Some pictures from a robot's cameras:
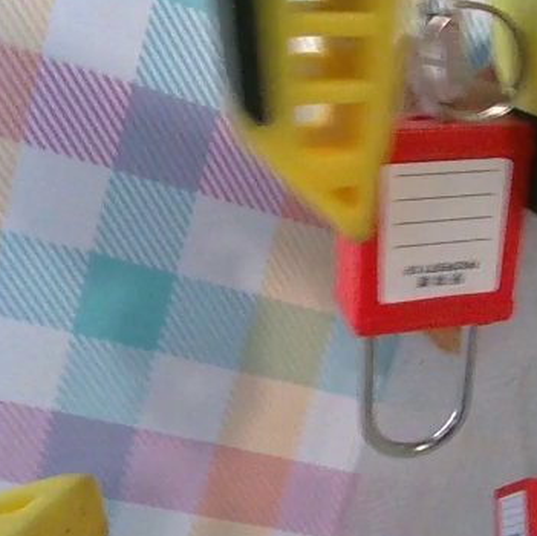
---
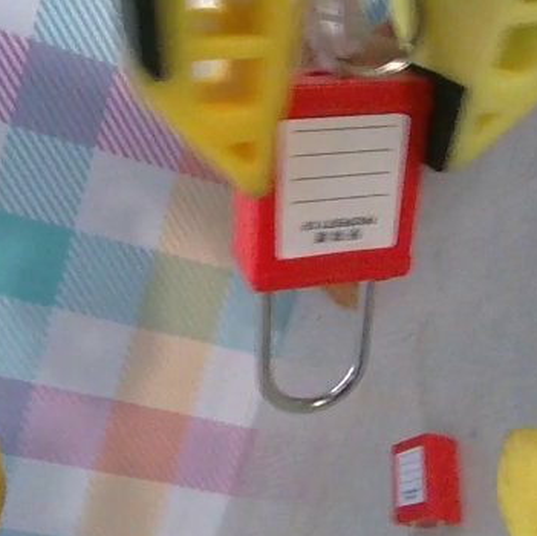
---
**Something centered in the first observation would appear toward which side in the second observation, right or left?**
Left.

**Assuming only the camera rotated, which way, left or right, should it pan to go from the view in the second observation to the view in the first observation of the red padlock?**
Left.

